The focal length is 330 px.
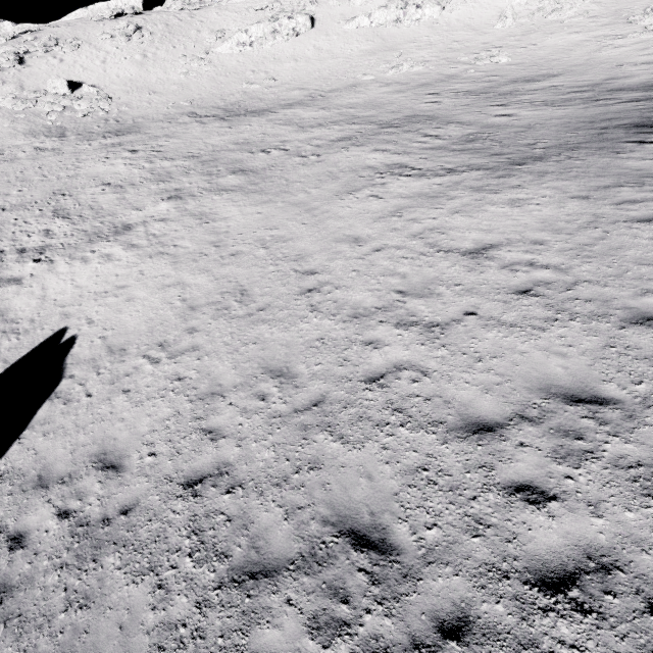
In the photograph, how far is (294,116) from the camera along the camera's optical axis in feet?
86.9

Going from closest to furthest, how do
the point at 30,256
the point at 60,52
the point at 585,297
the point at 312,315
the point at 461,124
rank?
1. the point at 585,297
2. the point at 312,315
3. the point at 30,256
4. the point at 461,124
5. the point at 60,52

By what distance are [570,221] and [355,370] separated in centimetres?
768

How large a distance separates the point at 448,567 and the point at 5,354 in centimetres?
1465

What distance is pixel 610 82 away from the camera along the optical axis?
21.6 m

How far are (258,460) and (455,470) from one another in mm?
3618

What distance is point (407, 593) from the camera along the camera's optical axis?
14.0 ft

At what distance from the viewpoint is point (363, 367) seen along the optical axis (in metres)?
7.48

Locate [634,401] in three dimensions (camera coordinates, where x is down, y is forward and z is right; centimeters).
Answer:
(120, 525, 494)

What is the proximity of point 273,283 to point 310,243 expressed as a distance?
7.93 feet

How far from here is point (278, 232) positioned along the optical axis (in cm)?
1346

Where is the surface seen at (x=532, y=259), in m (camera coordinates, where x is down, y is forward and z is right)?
(-1.76, 8.59, 5.41)

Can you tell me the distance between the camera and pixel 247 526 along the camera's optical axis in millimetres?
5508

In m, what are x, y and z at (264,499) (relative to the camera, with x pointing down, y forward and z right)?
(3.06, 5.79, -1.09)

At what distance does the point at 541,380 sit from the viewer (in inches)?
236

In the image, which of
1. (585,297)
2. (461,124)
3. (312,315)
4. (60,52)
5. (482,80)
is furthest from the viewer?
(60,52)

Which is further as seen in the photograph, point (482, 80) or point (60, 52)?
point (60, 52)

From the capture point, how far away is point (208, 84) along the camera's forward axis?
36250 millimetres

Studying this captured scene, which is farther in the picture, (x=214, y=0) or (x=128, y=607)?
(x=214, y=0)

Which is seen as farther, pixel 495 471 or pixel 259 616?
pixel 495 471

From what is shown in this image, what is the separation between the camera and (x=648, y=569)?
12.5ft

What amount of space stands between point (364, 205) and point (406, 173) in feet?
10.1

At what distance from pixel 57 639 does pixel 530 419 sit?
27.0 ft
